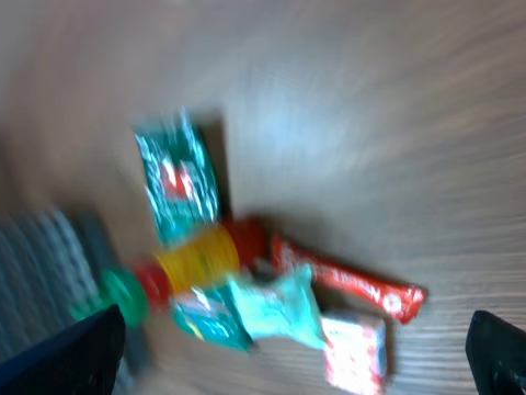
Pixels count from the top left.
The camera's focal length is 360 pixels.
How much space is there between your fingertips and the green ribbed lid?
roughly 22.9cm

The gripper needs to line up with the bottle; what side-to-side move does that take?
left 6.5cm

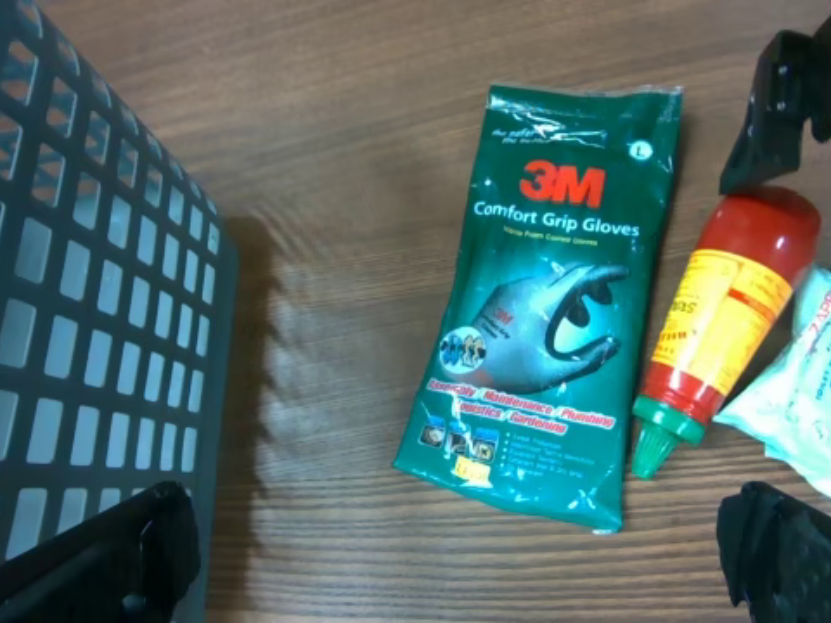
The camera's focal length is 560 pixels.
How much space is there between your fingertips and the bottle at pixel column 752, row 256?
roughly 26.4cm

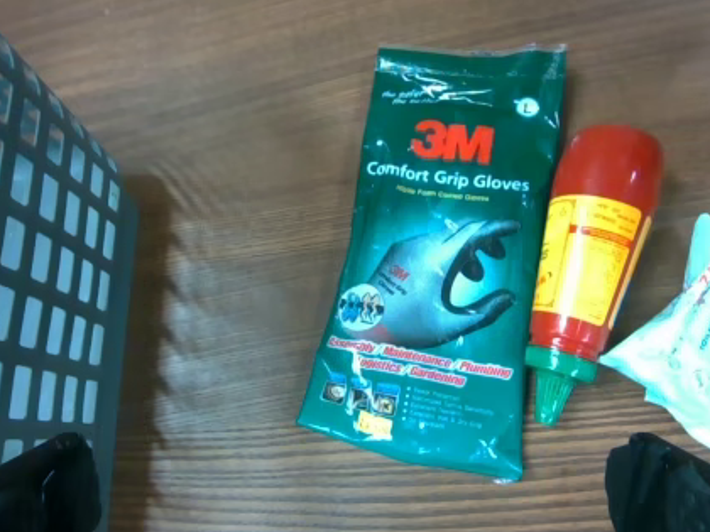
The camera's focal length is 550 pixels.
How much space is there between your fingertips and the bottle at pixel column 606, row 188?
roughly 26.8cm

